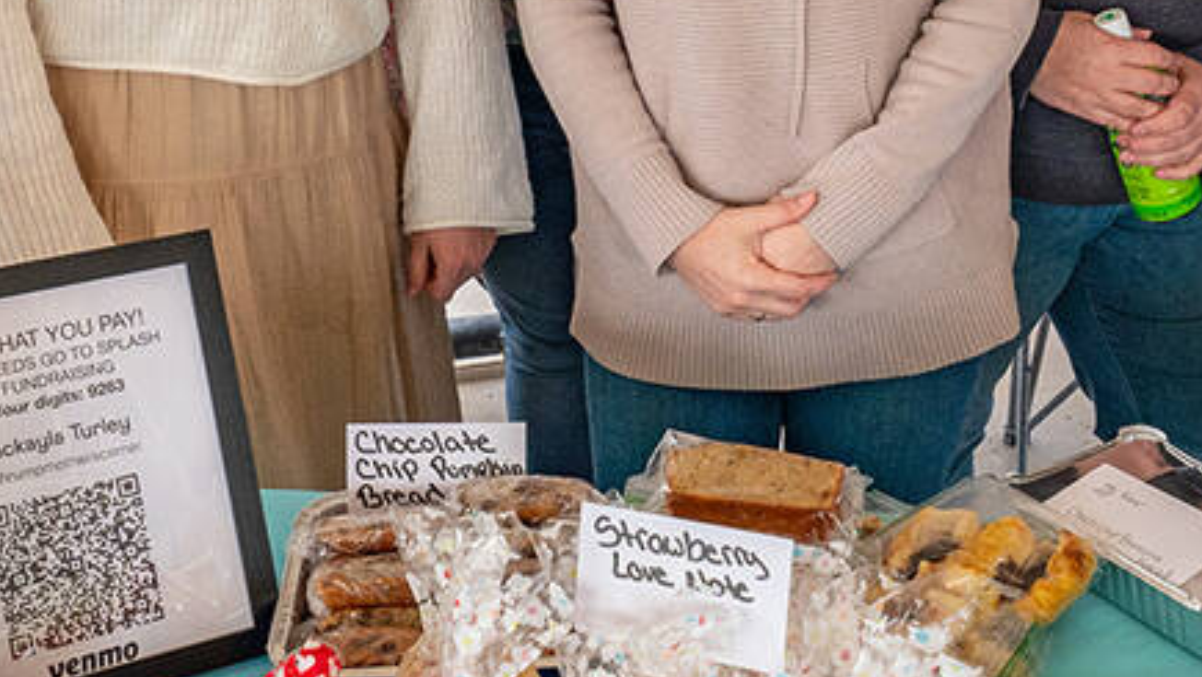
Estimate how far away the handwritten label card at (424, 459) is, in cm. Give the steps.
Opposite edges: (345, 465), (525, 463)
True span: about 14.3 cm
Apparent span = sqrt((525 - 345)^2 + (465 - 463)^2) = 180 px
Focal length: about 1810 px
Distance = focal length * true span / apparent span = 1810 * 14.3 / 180 = 143.8 cm
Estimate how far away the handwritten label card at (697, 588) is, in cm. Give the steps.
Opposite edges: (577, 565), (788, 609)
True span: about 13.6 cm
Apparent span = sqrt((788 - 577)^2 + (609 - 565)^2) = 216 px
Distance = focal length * true span / apparent span = 1810 * 13.6 / 216 = 114.0 cm
